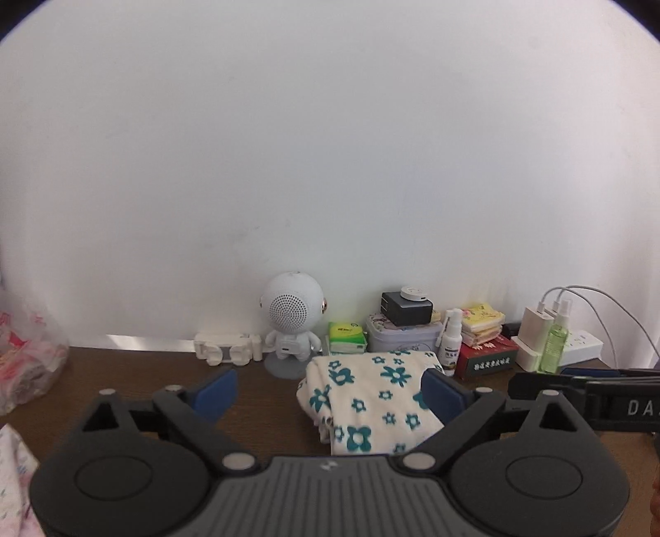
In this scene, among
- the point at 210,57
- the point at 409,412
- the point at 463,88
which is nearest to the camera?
the point at 409,412

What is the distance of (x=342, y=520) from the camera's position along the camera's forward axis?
4.2 centimetres

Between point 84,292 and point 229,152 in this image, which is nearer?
point 229,152

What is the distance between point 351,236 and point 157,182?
28.7cm

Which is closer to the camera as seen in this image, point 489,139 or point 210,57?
point 210,57

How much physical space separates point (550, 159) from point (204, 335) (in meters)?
0.642

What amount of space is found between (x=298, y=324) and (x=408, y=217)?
211 mm

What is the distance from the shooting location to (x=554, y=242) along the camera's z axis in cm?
43.9

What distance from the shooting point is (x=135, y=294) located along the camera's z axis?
410 mm

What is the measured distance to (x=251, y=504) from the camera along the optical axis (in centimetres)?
4.5

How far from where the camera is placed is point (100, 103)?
0.296m

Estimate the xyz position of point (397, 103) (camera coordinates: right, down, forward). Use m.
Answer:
(0.092, -0.269, 0.350)

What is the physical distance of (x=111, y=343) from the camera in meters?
0.426

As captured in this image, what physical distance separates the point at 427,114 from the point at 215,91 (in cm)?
29.3

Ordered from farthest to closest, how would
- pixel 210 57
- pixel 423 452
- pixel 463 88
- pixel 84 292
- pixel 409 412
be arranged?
1. pixel 84 292
2. pixel 463 88
3. pixel 210 57
4. pixel 409 412
5. pixel 423 452

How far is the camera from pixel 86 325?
414mm

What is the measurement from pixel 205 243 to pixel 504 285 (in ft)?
1.561

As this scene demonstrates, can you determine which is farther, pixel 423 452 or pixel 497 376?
pixel 497 376

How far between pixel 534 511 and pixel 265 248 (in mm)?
408

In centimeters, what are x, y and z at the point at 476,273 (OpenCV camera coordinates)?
(23.4, -4.3, 45.0)

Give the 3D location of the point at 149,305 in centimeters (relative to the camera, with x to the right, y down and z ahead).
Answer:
(-28.0, 0.8, 41.9)

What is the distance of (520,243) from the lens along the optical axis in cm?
43.6

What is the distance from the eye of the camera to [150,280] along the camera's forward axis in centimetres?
40.6
